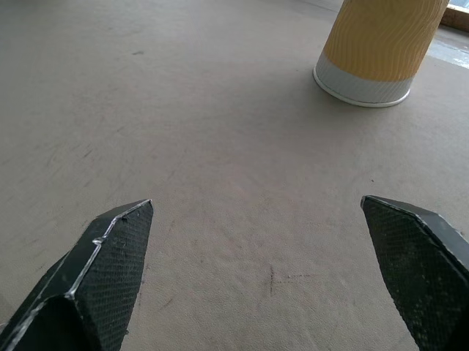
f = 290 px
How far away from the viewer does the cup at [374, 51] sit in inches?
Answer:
7.5
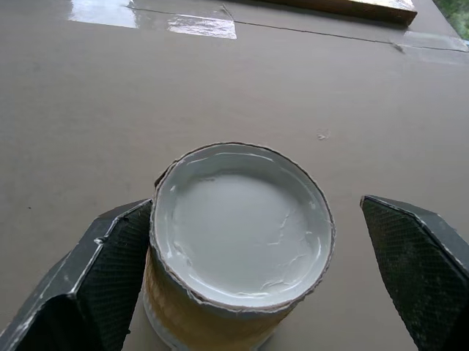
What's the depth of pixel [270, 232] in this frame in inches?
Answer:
3.5
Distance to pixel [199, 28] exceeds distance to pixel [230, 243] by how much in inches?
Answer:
7.6
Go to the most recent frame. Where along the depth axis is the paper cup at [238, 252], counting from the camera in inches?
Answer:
3.3
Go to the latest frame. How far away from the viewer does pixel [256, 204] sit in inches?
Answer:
3.7
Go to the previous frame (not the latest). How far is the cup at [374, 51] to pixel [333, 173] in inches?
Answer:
3.8
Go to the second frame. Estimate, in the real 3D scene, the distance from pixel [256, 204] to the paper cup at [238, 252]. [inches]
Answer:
0.7
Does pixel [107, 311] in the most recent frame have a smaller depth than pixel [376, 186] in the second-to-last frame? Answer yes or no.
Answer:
Yes
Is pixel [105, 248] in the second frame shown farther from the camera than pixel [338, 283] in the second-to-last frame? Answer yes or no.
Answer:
No
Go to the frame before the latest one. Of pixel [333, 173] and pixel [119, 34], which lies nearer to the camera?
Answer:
pixel [333, 173]
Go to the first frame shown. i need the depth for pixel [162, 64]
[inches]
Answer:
8.9
